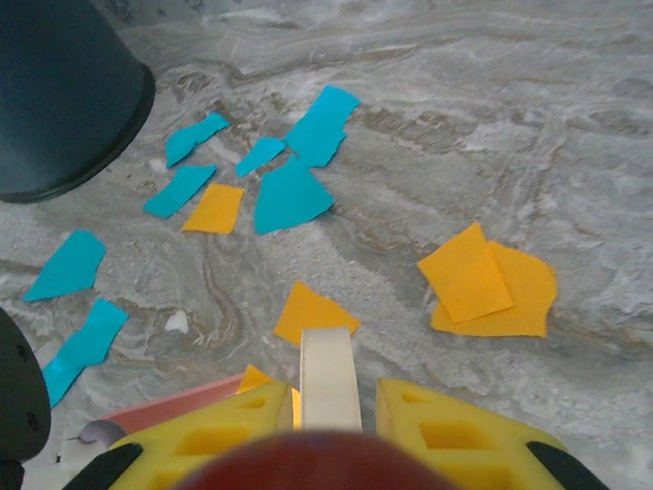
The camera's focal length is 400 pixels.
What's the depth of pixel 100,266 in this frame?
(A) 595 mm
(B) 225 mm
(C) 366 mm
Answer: (C)
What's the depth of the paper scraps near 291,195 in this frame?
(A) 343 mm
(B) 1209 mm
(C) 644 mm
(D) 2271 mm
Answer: (A)
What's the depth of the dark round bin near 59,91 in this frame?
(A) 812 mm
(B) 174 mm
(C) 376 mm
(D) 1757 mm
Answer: (C)
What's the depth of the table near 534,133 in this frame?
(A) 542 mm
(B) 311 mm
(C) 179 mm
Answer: (B)
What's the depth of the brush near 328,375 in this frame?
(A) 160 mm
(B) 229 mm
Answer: (A)
